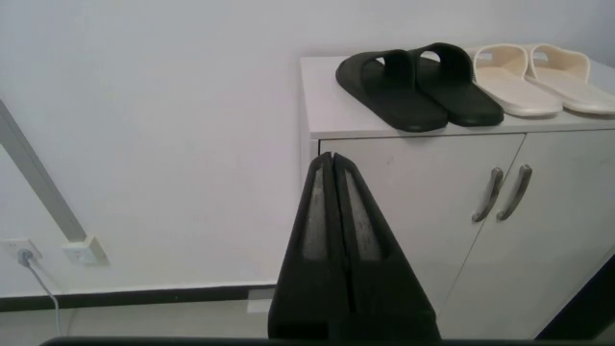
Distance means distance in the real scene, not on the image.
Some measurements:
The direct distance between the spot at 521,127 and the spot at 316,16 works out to 29.7 centimetres.
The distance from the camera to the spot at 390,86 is 33.0 centimetres.
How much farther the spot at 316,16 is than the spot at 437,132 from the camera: 15.5 centimetres.
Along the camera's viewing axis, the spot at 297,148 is 55.2 centimetres out.
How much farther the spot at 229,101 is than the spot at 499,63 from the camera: 12.3 centimetres.
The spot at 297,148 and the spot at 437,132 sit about 30.0 centimetres from each other.
